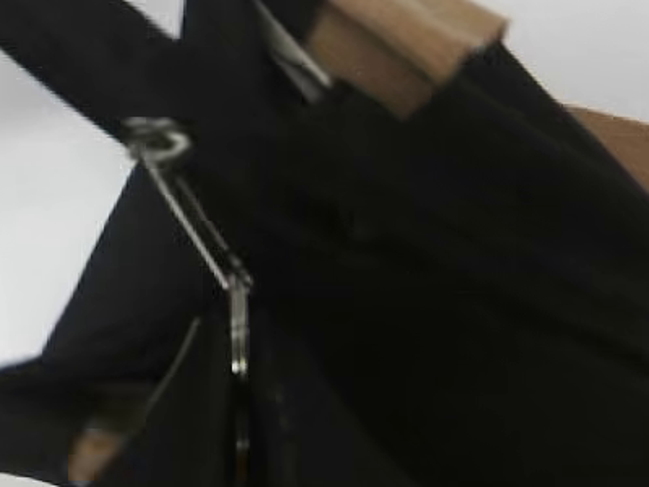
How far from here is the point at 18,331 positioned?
0.935ft

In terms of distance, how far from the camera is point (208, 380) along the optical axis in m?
0.096

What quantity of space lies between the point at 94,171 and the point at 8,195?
1.30 inches

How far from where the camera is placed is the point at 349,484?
0.254 feet

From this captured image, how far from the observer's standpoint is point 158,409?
9.0cm

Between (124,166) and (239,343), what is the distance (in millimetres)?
202

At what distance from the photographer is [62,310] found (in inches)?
11.01

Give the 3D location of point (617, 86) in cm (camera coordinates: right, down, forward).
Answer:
(11.1, -6.0, 31.6)

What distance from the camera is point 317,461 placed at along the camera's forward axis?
81 millimetres

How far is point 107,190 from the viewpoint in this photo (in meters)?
0.293

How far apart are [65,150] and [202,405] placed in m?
0.224

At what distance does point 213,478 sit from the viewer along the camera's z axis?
7.8 cm

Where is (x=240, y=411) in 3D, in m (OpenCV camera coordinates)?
(-0.011, 0.023, 0.108)

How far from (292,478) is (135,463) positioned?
0.052 ft

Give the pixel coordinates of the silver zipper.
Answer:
[203, 229]
